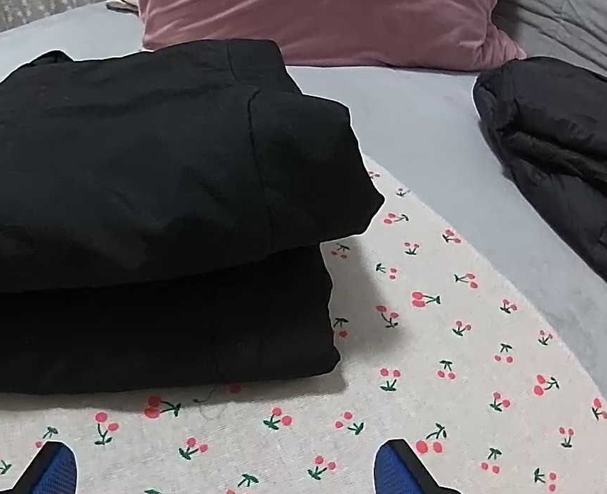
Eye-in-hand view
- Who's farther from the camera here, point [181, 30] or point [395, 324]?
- point [181, 30]
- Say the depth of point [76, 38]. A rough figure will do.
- 764mm
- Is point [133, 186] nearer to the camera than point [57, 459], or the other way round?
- point [57, 459]
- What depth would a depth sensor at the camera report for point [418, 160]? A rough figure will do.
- 381mm
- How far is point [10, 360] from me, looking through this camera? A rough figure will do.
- 164mm
